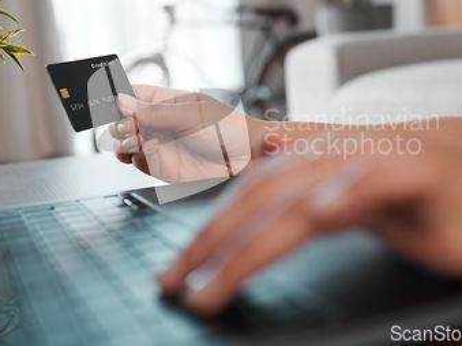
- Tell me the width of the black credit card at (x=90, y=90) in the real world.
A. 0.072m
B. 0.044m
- A
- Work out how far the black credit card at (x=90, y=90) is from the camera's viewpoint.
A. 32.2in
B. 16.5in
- A
